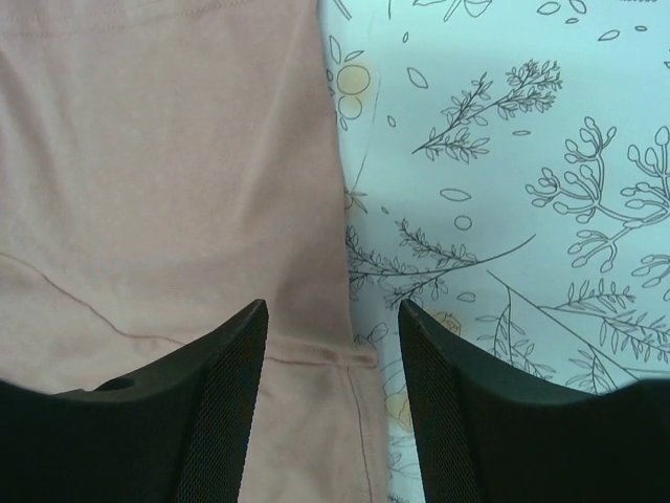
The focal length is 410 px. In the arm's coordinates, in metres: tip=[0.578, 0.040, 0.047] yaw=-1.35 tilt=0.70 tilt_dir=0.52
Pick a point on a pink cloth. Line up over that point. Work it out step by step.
Pink cloth: pixel (171, 175)
Where the gripper would land: (348, 286)
Error right in the image ~ -0.082 m
Error up in the image ~ 0.047 m
Image right, in the arm's axes = (cos(yaw), sin(yaw)) = (cos(-1.35), sin(-1.35)) = (0.219, -0.976)
Image up, in the arm's axes = (-sin(yaw), cos(yaw)) = (0.976, 0.219)
Move = error right * image right + error up * image up = -0.082 * (0.219, -0.976) + 0.047 * (0.976, 0.219) = (0.028, 0.090) m
Goal = tip + move = (0.578, 0.040) + (0.028, 0.090) = (0.606, 0.130) m
Distance to move = sqrt(0.028**2 + 0.090**2) = 0.094 m
Already lined up (within 0.02 m)? 0.094 >= 0.02, so no
